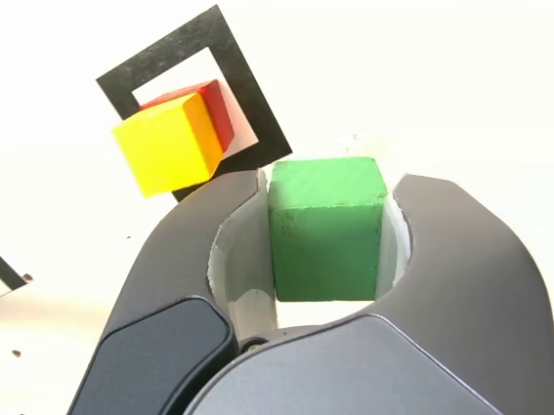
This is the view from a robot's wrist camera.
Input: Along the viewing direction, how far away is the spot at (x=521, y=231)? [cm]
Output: 29.5 cm
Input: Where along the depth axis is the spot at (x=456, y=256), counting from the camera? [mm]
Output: 73 mm
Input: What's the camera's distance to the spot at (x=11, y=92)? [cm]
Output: 26.3 cm
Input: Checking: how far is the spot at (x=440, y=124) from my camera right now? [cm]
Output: 26.2 cm
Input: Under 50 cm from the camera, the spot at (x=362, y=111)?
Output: Yes
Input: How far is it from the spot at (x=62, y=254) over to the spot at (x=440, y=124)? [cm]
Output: 31.7 cm
